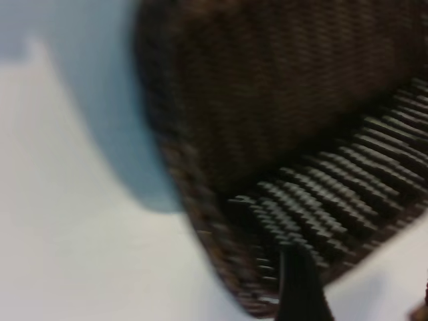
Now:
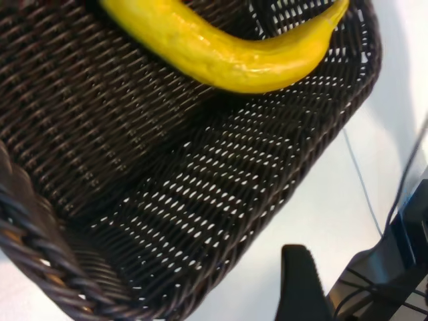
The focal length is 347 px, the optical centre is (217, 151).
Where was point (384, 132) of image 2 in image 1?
out of view
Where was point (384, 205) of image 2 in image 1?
out of view
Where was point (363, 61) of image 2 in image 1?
out of view
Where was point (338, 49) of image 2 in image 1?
out of view
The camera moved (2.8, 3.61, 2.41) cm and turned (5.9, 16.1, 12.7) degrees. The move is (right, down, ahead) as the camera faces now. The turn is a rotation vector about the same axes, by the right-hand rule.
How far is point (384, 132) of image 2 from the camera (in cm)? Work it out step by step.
Match in image 1: out of view, so can't triangulate
Depth ≈ 35.7 cm
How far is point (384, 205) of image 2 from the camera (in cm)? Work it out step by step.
Match in image 1: out of view, so can't triangulate
Depth ≈ 37.5 cm
